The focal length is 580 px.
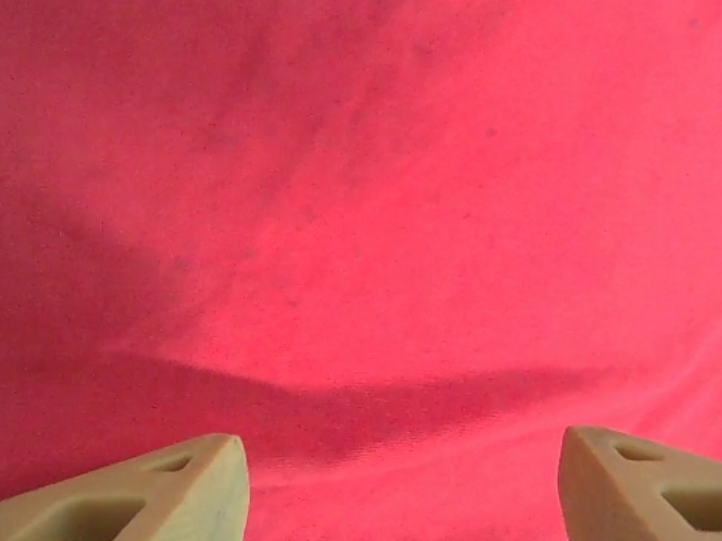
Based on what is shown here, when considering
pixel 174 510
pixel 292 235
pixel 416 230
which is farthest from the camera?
pixel 416 230

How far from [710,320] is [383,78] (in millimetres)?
286

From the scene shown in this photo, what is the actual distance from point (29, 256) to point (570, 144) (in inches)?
5.99

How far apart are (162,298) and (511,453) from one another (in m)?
0.154

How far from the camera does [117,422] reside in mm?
113

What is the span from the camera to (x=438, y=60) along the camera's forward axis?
0.444 ft

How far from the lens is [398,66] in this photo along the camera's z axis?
0.128 m

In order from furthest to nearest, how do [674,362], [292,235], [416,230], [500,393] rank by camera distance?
[674,362]
[500,393]
[416,230]
[292,235]

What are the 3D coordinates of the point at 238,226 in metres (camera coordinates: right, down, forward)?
(-0.024, -0.009, 0.116)

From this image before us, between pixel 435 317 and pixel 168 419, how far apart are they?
76mm

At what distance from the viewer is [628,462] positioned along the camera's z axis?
0.076 meters

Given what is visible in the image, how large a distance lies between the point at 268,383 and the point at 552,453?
6.03 inches

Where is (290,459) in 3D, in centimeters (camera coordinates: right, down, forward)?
(-1.7, 4.6, 14.5)

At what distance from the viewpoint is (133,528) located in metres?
0.068

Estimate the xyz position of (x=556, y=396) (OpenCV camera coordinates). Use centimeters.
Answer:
(7.6, 4.9, 22.5)

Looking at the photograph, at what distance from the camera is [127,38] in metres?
0.092

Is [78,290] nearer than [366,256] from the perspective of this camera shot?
Yes

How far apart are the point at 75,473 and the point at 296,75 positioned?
85 mm

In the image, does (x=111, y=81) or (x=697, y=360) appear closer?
(x=111, y=81)

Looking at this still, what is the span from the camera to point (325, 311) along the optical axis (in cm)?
13.7

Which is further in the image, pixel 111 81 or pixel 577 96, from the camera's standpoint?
pixel 577 96

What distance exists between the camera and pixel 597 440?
0.270ft

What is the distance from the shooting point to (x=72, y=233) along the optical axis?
0.097 meters
